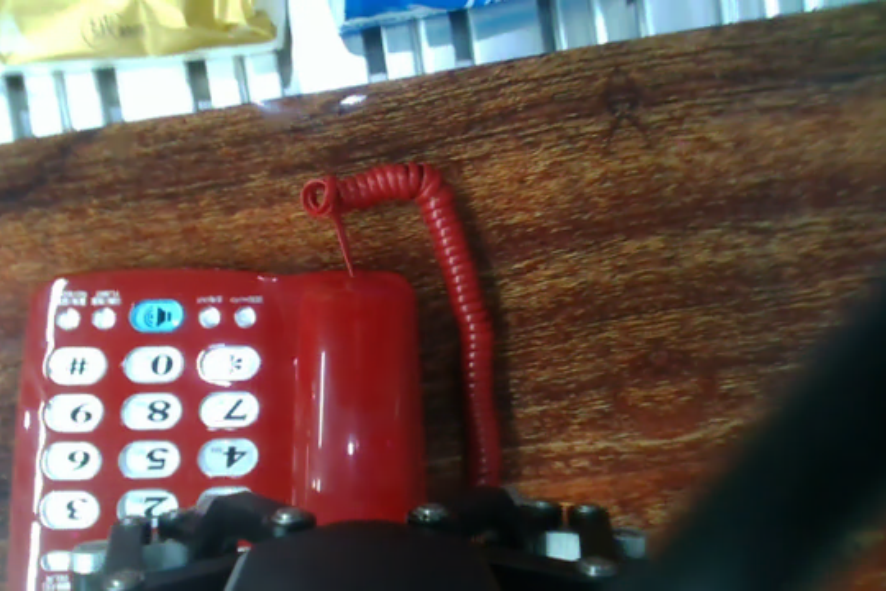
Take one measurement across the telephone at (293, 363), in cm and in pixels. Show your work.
Real size ~ 19.6 cm
Opposite edges: (17, 420), (488, 323)
Apparent size = sqrt((488 - 17)**2 + (420 - 323)**2) = 481 px
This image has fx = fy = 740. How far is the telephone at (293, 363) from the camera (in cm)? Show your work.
Depth = focal length * real size / apparent size = 740 * 19.6 / 481 = 30.2 cm
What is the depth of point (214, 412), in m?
0.293
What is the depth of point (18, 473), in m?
0.290
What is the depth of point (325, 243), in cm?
33.1
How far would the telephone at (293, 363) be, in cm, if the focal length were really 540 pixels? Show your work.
Depth = focal length * real size / apparent size = 540 * 19.6 / 481 = 22.0 cm
